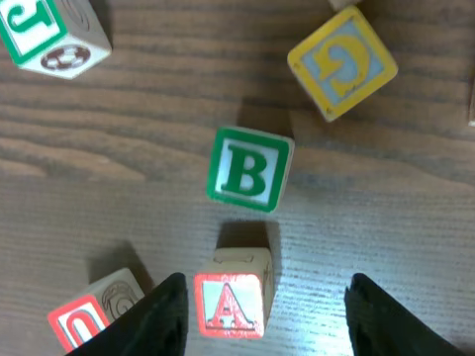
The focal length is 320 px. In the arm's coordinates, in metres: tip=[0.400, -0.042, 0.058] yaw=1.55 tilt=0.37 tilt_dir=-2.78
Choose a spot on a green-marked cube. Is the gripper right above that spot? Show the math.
Green-marked cube: at (252, 153)
Spot straight below the gripper: (281, 230)
Error right in the image ~ -0.010 m
Error up in the image ~ 0.039 m
Image right, in the arm's axes = (cos(yaw), sin(yaw)) = (cos(1.55), sin(1.55)) = (0.021, 1.000)
Image up, in the arm's axes = (-sin(yaw), cos(yaw)) = (-1.000, 0.021)
Move = error right * image right + error up * image up = -0.010 * (0.021, 1.000) + 0.039 * (-1.000, 0.021) = (-0.039, -0.009) m
Target = tip + move = (0.400, -0.042) + (-0.039, -0.009) = (0.361, -0.051) m
Distance to move = sqrt((-0.039)**2 + (-0.009)**2) = 0.040 m
Lined up (within 0.02 m)? 0.040 >= 0.02, so no
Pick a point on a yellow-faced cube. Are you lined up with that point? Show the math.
Yellow-faced cube: at (342, 63)
Spot straight below the gripper: (281, 230)
Error right in the image ~ 0.023 m
Error up in the image ~ 0.073 m
Image right, in the arm's axes = (cos(yaw), sin(yaw)) = (cos(1.55), sin(1.55)) = (0.021, 1.000)
Image up, in the arm's axes = (-sin(yaw), cos(yaw)) = (-1.000, 0.021)
Move = error right * image right + error up * image up = 0.023 * (0.021, 1.000) + 0.073 * (-1.000, 0.021) = (-0.073, 0.025) m
Target = tip + move = (0.400, -0.042) + (-0.073, 0.025) = (0.327, -0.017) m
Distance to move = sqrt((-0.073)**2 + 0.025**2) = 0.077 m
Lined up (within 0.02 m)? 0.077 >= 0.02, so no
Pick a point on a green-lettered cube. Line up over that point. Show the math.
Green-lettered cube: at (51, 34)
Spot straight below the gripper: (281, 230)
Error right in the image ~ -0.097 m
Error up in the image ~ 0.088 m
Image right, in the arm's axes = (cos(yaw), sin(yaw)) = (cos(1.55), sin(1.55)) = (0.021, 1.000)
Image up, in the arm's axes = (-sin(yaw), cos(yaw)) = (-1.000, 0.021)
Move = error right * image right + error up * image up = -0.097 * (0.021, 1.000) + 0.088 * (-1.000, 0.021) = (-0.090, -0.095) m
Target = tip + move = (0.400, -0.042) + (-0.090, -0.095) = (0.310, -0.137) m
Distance to move = sqrt((-0.090)**2 + (-0.095)**2) = 0.131 m
Lined up to begin with (within 0.02 m)? 0.131 >= 0.02, so no
